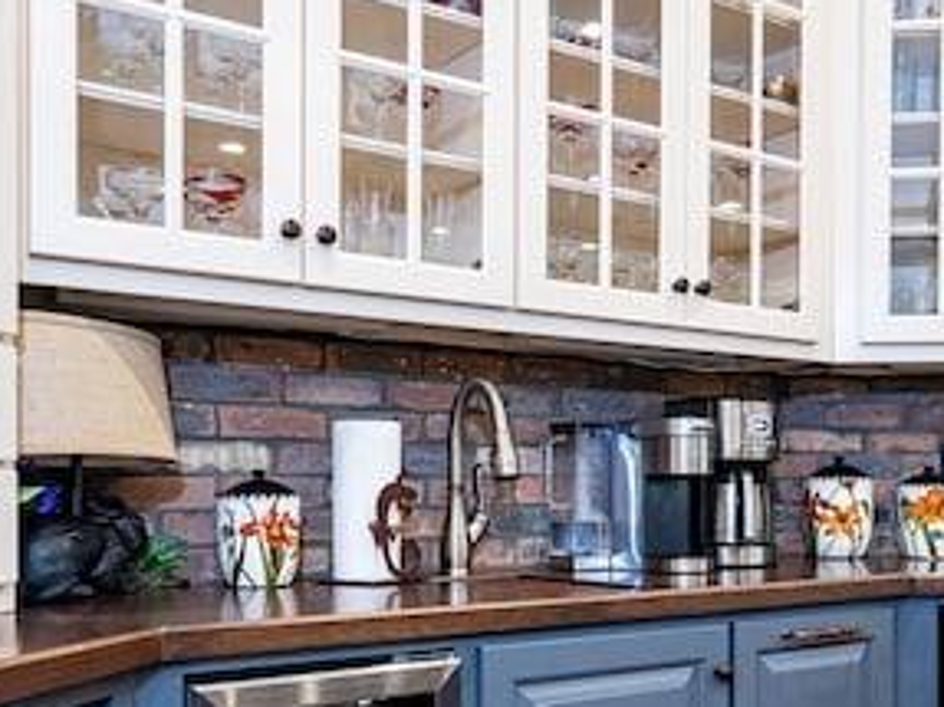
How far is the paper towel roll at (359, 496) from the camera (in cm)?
211.7
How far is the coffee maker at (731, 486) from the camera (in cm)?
244.3
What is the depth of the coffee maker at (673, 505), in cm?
235.5
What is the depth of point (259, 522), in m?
2.021
